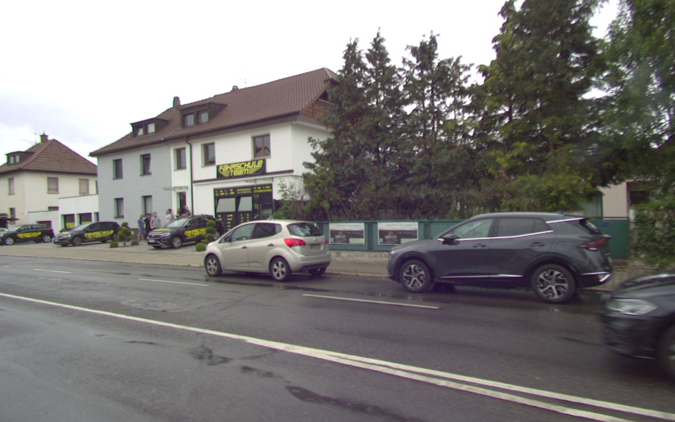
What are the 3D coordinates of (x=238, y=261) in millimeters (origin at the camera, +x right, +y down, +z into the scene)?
(-2771, 1367, 12520)

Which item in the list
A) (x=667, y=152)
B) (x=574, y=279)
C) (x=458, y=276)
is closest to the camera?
(x=574, y=279)

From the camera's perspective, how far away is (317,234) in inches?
483

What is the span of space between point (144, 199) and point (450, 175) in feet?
82.0

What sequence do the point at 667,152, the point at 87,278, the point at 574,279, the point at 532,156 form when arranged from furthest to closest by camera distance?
the point at 532,156, the point at 87,278, the point at 667,152, the point at 574,279

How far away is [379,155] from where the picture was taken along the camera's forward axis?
15782 mm

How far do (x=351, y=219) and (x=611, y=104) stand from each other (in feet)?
26.4

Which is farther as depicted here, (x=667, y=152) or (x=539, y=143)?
(x=539, y=143)

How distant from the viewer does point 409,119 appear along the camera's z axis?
1609 centimetres

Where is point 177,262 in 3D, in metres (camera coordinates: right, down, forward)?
(-6.20, 1.93, 17.45)

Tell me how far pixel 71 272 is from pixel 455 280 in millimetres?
12822

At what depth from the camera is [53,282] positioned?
1211 centimetres

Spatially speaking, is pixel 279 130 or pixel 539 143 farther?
pixel 279 130

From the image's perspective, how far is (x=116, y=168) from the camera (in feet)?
111

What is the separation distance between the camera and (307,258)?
11.5 metres

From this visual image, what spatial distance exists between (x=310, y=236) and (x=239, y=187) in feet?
49.8

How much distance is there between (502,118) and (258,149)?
14.4 meters

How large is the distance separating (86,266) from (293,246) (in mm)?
9965

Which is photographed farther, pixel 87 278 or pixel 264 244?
pixel 87 278

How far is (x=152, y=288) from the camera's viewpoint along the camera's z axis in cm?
1065

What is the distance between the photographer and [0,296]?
947 cm

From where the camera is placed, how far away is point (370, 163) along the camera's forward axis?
15.5m

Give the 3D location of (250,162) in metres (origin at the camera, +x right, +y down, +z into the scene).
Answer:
(-4.98, -2.68, 25.76)
